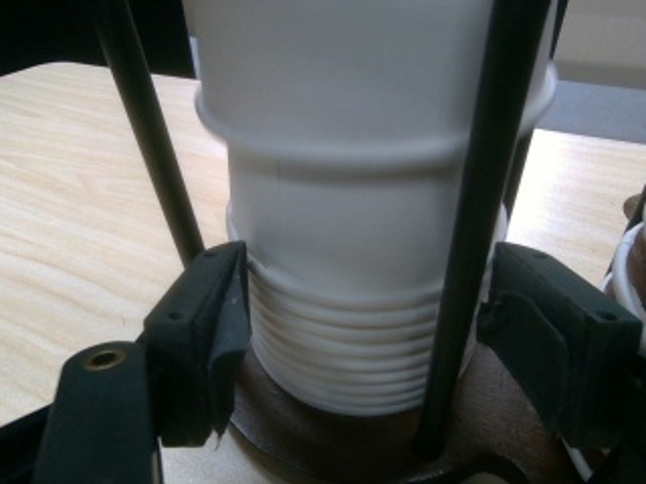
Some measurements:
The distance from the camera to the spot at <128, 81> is 82 millimetres.
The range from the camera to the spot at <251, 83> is 66 millimetres.
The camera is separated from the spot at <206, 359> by 67 millimetres.
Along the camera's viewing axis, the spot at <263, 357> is 129 millimetres out.
